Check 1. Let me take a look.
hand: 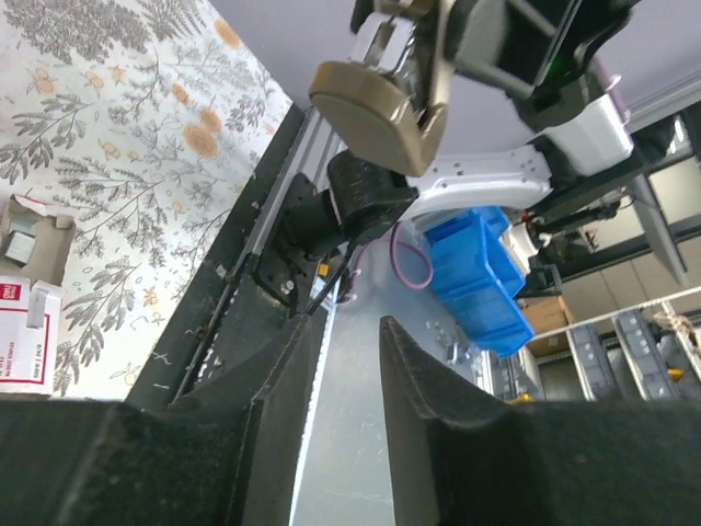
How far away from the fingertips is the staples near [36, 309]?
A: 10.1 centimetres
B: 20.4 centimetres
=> B
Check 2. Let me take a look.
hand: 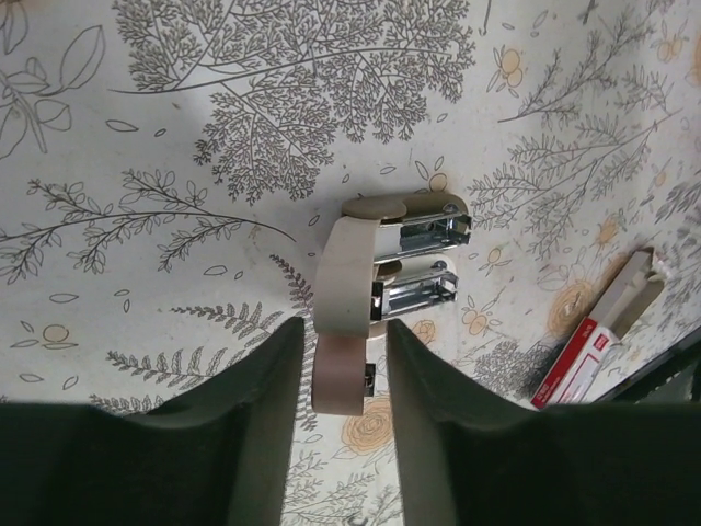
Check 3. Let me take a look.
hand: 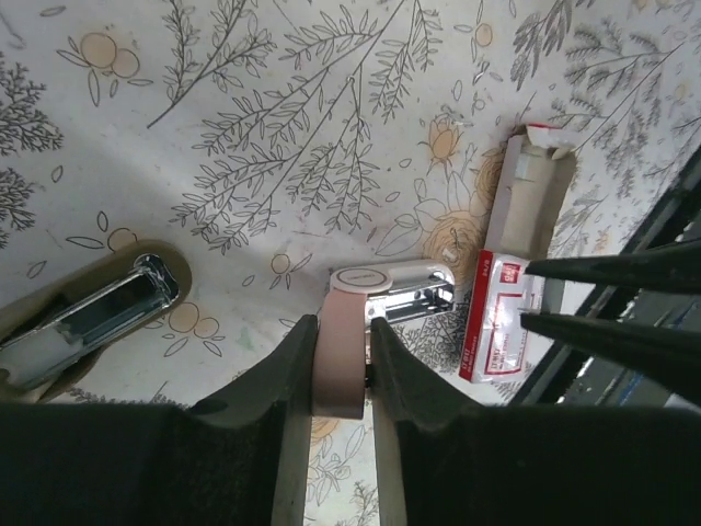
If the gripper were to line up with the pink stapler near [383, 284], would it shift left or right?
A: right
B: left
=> A
